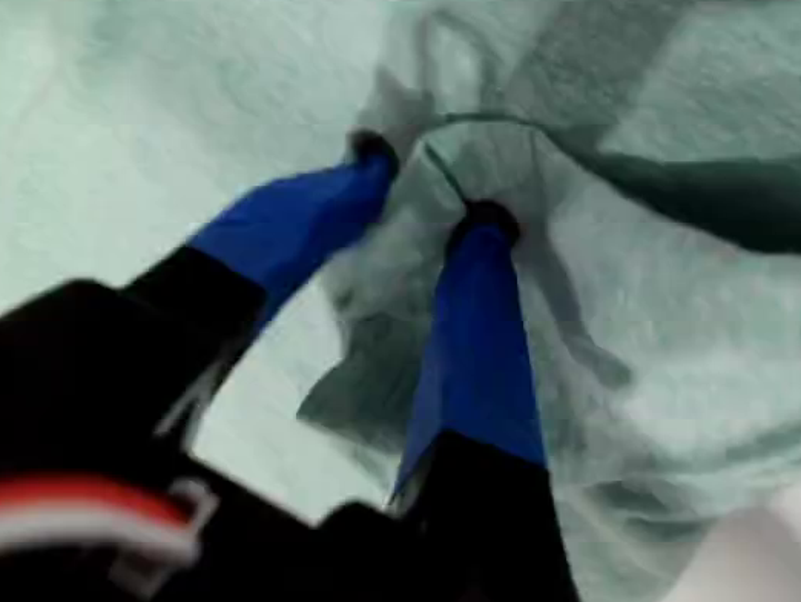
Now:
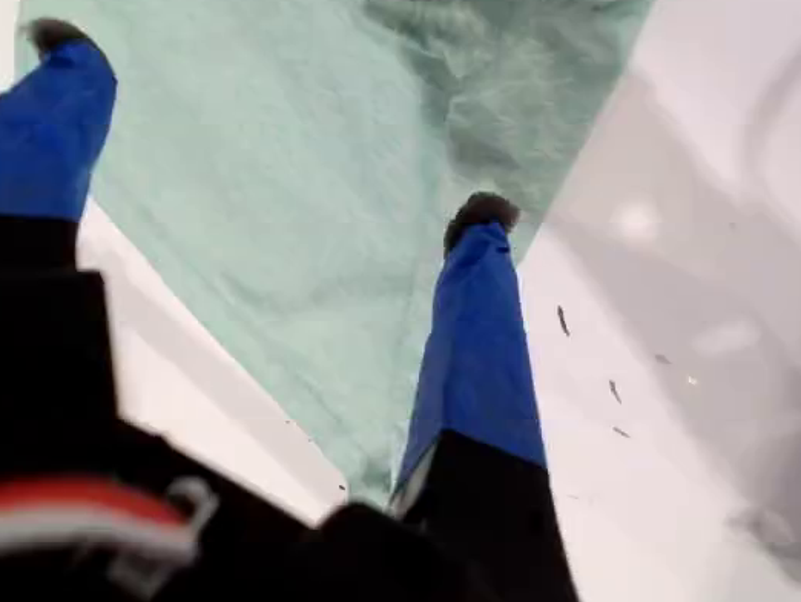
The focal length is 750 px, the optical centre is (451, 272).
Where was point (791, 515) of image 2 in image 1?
out of view
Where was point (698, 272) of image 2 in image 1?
out of view
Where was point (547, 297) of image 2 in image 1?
out of view
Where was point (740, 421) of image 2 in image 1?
out of view
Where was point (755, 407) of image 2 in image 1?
out of view
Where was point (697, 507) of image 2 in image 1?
out of view
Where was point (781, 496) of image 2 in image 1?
out of view
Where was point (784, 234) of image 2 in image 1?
out of view
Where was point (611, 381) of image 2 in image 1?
out of view
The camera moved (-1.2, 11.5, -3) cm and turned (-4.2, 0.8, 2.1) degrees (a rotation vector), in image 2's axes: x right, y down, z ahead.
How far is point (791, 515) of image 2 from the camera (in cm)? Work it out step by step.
In image 1: out of view, so can't triangulate
Estimated depth: about 24.2 cm
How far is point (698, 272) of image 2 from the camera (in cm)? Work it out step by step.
In image 1: out of view, so can't triangulate
Estimated depth: about 22.1 cm
